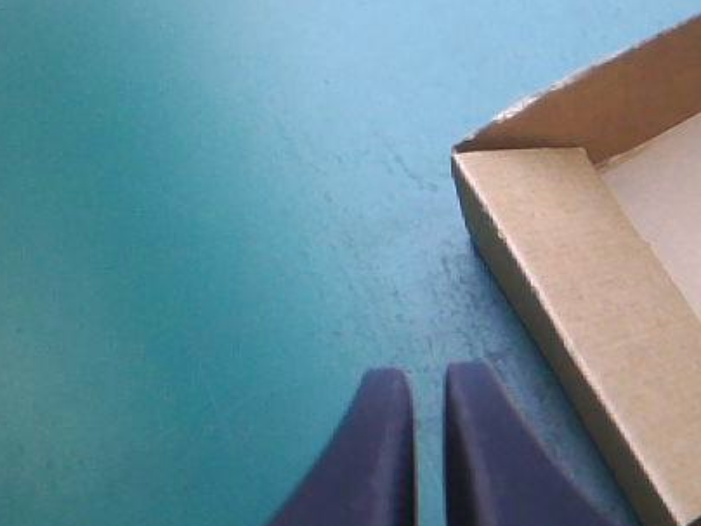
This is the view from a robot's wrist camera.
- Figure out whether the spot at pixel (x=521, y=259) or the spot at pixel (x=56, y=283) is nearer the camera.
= spot at pixel (x=521, y=259)
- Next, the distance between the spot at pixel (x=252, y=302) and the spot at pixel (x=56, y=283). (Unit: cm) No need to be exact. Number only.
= 12
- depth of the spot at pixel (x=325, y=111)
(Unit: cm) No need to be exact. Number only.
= 53
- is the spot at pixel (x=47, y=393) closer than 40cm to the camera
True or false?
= False.
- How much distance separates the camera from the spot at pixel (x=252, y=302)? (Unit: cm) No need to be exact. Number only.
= 50
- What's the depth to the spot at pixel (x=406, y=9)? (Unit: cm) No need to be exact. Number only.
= 54
